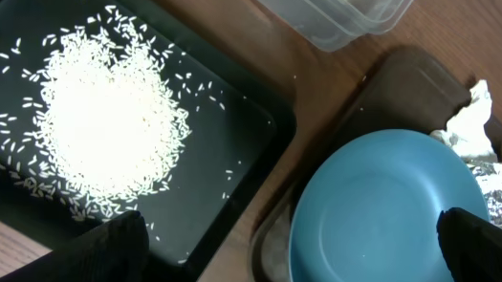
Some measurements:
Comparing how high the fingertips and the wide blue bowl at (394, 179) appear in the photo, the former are lower.
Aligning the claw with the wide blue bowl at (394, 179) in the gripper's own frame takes 0.108 meters to the right and 0.129 meters down.
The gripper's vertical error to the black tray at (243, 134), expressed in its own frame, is 0.070 meters down.
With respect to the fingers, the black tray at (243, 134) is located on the left.
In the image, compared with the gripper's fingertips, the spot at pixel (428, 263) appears lower.
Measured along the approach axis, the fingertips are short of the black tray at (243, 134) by 0.182 meters.
